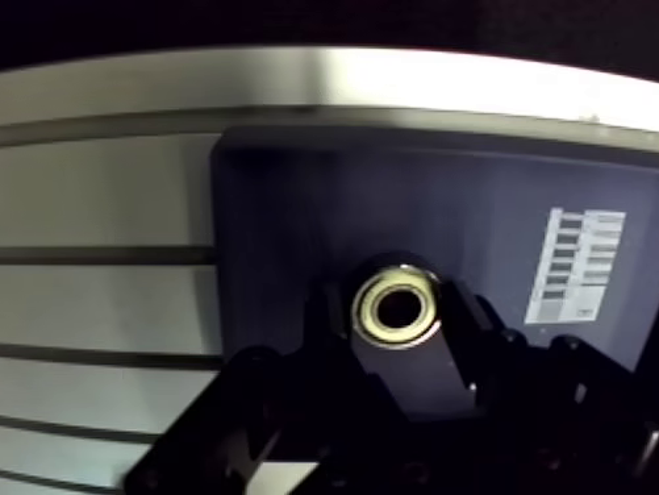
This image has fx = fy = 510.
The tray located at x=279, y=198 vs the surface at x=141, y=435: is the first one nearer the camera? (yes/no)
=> Yes
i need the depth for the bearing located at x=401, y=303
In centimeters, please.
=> 17.9 cm
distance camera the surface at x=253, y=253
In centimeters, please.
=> 17.3 cm
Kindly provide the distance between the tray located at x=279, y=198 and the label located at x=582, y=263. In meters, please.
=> 0.120 m
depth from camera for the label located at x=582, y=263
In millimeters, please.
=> 183 mm
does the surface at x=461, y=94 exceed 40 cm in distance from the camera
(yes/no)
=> No
